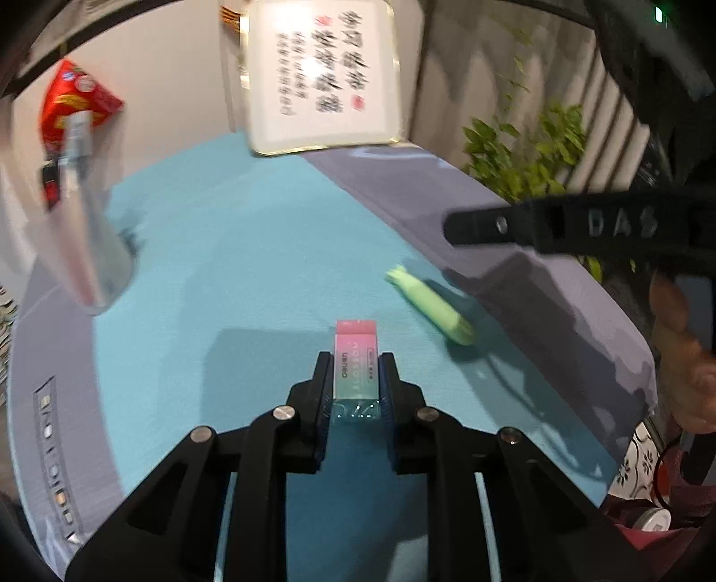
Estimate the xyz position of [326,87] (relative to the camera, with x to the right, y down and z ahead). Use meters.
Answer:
(-0.039, -0.239, 0.253)

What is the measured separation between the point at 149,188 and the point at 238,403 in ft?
0.996

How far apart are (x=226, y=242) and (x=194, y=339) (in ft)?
0.276

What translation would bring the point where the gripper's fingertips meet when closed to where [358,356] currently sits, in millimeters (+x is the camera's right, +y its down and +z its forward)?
(0, -7, -13)

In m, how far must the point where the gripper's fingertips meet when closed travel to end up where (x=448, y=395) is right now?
0.051

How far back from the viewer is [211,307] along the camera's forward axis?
0.516 feet

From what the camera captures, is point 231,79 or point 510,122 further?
point 510,122

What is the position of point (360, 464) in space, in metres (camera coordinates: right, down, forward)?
(0.000, 0.080, 0.109)

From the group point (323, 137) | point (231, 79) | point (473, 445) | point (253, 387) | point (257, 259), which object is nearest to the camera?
point (473, 445)

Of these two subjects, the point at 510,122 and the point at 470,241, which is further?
the point at 510,122

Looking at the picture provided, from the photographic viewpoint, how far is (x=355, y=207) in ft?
0.745

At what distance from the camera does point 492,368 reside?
14.2cm

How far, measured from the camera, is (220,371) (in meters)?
0.132

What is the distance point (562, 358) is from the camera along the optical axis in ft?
0.476

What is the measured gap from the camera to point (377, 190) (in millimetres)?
247

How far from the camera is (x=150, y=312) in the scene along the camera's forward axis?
150 millimetres

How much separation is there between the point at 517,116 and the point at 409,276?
2.103 ft

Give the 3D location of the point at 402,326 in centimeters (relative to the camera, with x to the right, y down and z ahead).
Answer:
(2.5, 2.0, 15.8)

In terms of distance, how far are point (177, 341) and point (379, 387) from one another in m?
0.125

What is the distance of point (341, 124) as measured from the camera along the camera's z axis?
11.04 inches

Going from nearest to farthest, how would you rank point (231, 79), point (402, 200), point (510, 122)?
1. point (402, 200)
2. point (231, 79)
3. point (510, 122)

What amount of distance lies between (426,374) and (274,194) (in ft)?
0.657

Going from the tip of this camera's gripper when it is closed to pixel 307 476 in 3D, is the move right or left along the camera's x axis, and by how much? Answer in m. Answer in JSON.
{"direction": "left", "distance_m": 0.024}

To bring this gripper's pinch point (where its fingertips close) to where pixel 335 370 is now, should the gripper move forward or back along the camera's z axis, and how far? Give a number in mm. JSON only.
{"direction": "back", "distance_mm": 18}

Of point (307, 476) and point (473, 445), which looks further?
point (307, 476)

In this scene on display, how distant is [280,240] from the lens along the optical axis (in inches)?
7.77

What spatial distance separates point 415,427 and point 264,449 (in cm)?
4.4
